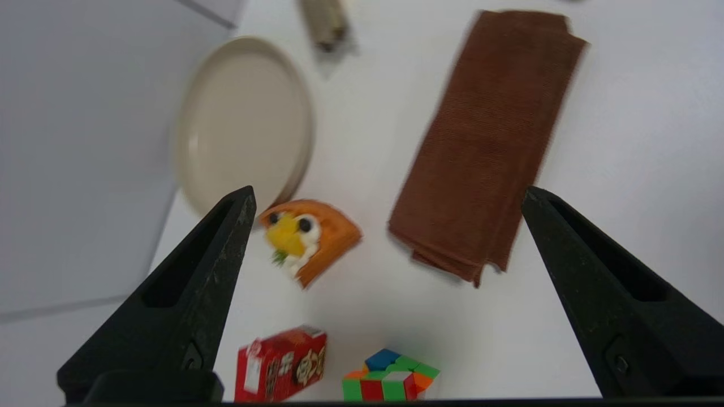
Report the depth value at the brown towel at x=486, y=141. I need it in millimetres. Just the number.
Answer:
260
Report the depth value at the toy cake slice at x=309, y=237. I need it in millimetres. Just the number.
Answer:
332
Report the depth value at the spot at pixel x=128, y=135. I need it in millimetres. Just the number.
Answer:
449
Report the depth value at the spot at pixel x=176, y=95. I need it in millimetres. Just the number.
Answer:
472
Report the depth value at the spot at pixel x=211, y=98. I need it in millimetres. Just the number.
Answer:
469
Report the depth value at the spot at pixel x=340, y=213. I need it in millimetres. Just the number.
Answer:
340
